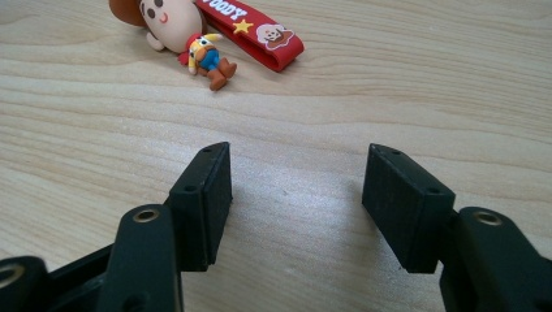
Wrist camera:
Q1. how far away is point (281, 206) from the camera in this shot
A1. About 10.9 centimetres from the camera.

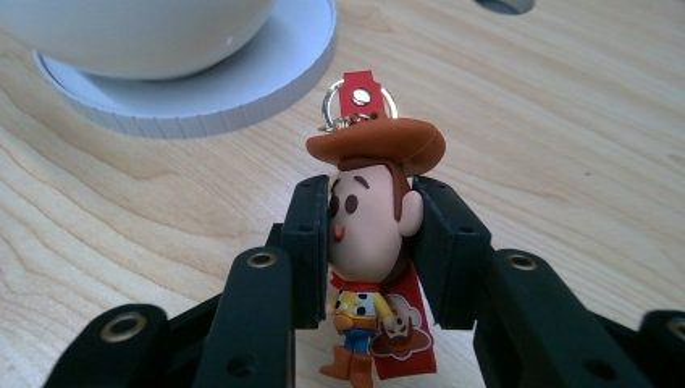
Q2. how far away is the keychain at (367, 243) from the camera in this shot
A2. About 8.9 centimetres from the camera.

